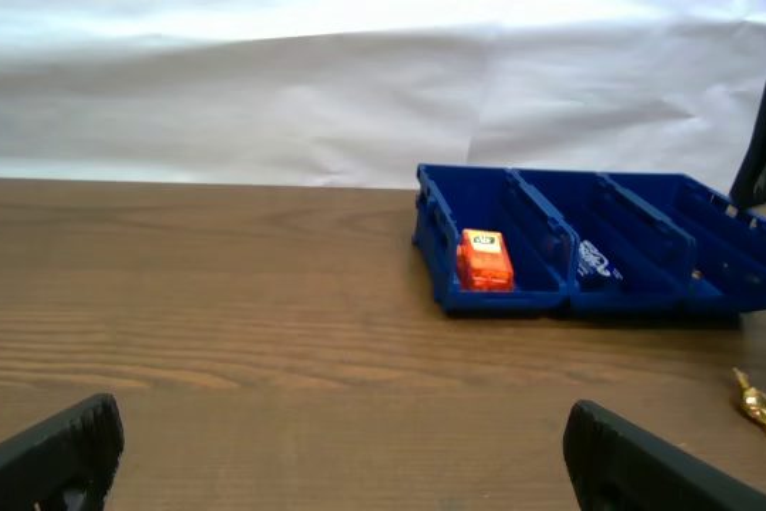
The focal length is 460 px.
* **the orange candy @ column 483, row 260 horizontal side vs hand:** right
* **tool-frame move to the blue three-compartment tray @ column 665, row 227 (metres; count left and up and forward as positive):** (-0.264, -0.077, 0.305)
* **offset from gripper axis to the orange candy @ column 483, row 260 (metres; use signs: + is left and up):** (-0.109, -0.105)
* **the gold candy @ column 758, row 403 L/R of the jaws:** right
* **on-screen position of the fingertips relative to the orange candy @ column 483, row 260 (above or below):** below
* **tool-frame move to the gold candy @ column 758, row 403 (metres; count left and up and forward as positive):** (-0.282, -0.158, 0.185)
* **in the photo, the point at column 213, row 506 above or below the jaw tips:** below
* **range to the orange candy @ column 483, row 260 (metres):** 0.393
